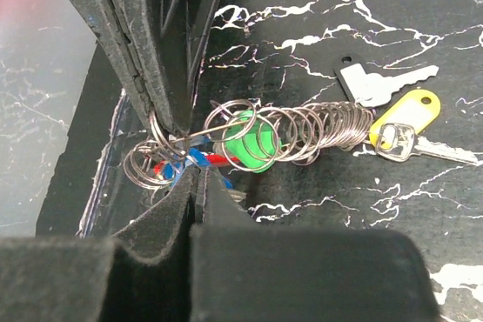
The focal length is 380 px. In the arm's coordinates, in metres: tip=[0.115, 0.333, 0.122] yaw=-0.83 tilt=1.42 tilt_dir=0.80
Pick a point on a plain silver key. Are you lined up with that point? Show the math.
Plain silver key: at (399, 144)
Going straight down, the gripper lands at: (271, 237)
Offset right in the image ~ 0.085 m
Offset up in the image ~ 0.044 m
Image right, in the arm's axes = (cos(yaw), sin(yaw)) = (cos(-0.83), sin(-0.83)) = (0.675, -0.738)
Image up, in the arm's axes = (-sin(yaw), cos(yaw)) = (0.738, 0.675)
Move = offset right * image right + offset up * image up = 0.085 * (0.675, -0.738) + 0.044 * (0.738, 0.675) = (0.090, -0.033) m
Goal = tip + move = (0.115, 0.333) + (0.090, -0.033) = (0.205, 0.300) m
Length of the move = sqrt(0.090**2 + (-0.033)**2) = 0.096 m
Lined up (within 0.02 m)? 0.096 >= 0.02, so no
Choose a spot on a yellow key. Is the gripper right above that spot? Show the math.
Yellow key: at (415, 111)
Going straight down, the gripper lands at: (271, 237)
Offset right in the image ~ 0.099 m
Offset up in the image ~ 0.064 m
Image right, in the arm's axes = (cos(yaw), sin(yaw)) = (cos(-0.83), sin(-0.83)) = (0.675, -0.738)
Image up, in the arm's axes = (-sin(yaw), cos(yaw)) = (0.738, 0.675)
Move = offset right * image right + offset up * image up = 0.099 * (0.675, -0.738) + 0.064 * (0.738, 0.675) = (0.114, -0.030) m
Goal = tip + move = (0.115, 0.333) + (0.114, -0.030) = (0.229, 0.303) m
Length of the move = sqrt(0.114**2 + (-0.030)**2) = 0.118 m
Lined up (within 0.02 m)? 0.118 >= 0.02, so no
